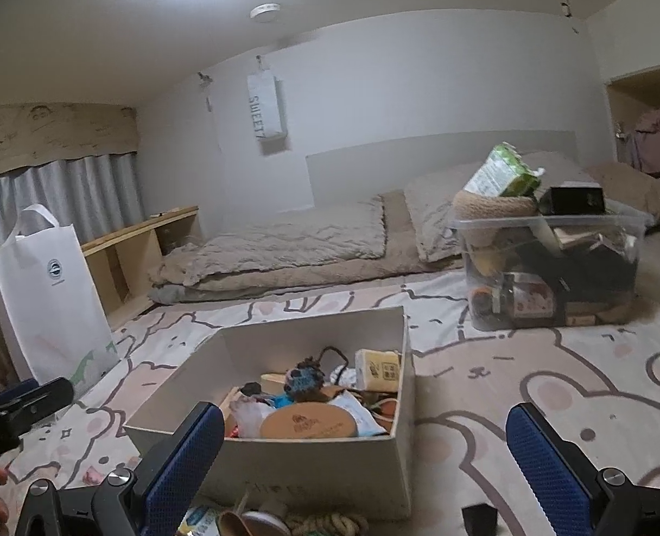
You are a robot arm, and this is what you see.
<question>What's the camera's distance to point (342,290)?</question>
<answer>approx. 35.7 in</answer>
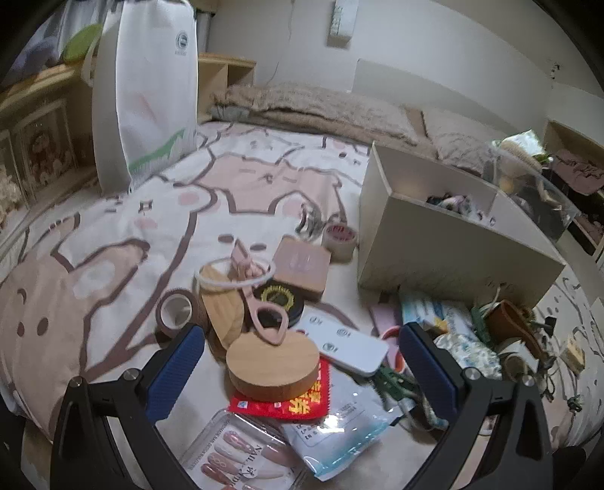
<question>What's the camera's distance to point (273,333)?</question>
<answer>approx. 6.8 in</answer>
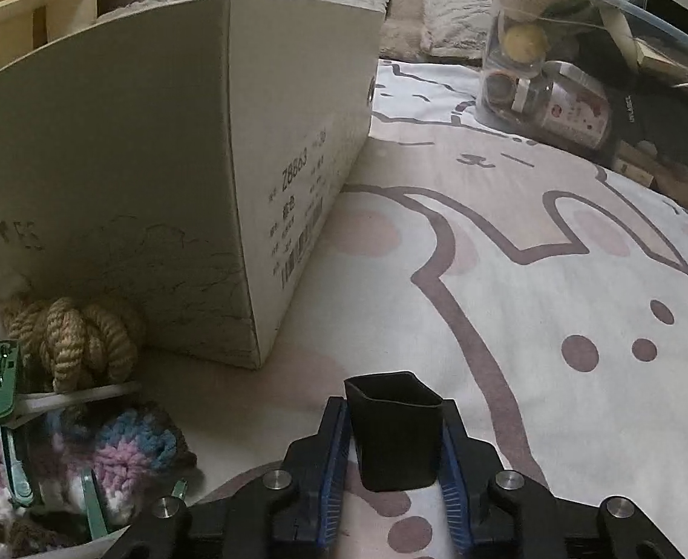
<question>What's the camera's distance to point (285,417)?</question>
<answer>approx. 4.5 in</answer>
